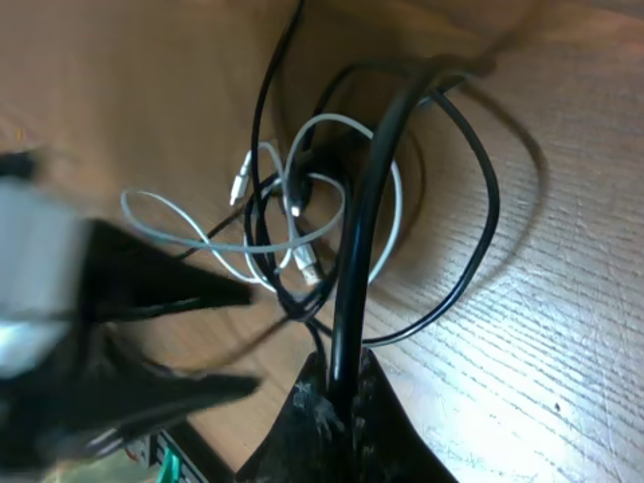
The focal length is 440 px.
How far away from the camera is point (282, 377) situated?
0.326 meters

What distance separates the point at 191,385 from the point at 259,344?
16.9 cm

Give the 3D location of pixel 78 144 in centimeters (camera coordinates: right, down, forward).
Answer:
(-28.3, -11.4, 51.0)

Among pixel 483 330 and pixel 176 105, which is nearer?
pixel 483 330

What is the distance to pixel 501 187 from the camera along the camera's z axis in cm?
19.5

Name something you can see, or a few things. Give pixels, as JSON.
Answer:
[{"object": "black cable", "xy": [369, 200]}]

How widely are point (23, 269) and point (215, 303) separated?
4.24 inches

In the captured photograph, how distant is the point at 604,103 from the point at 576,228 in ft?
0.164

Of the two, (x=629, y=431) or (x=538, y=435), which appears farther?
(x=538, y=435)

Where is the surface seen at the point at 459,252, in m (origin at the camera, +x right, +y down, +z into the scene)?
(0.068, 0.006, 0.214)

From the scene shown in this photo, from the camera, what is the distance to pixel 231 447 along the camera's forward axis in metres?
0.392

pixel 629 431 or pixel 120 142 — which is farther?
pixel 120 142

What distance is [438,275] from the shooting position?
224mm

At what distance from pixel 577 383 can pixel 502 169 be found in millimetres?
99

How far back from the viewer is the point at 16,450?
145 millimetres

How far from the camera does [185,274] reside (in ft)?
0.643

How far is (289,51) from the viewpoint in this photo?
0.268 metres

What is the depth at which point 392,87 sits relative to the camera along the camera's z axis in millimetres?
224
